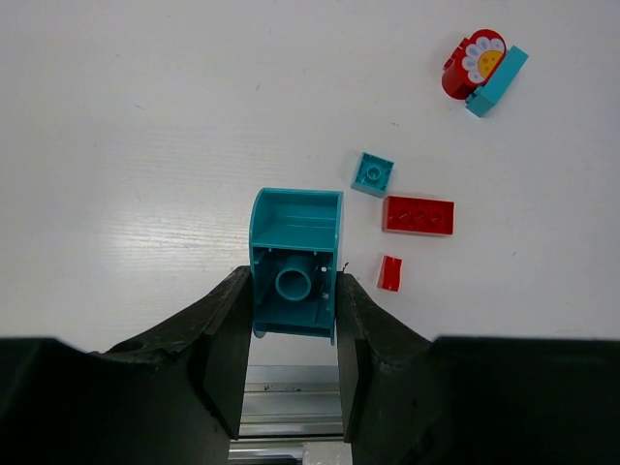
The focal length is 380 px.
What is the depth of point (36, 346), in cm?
3.5
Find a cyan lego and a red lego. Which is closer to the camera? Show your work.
Cyan lego: pixel (295, 223), depth: about 14.7 cm
Red lego: pixel (405, 215), depth: about 35.6 cm
Compare the depths: 14.7 < 35.6
Closer: cyan lego
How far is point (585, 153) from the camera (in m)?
0.396
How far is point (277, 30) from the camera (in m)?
0.385
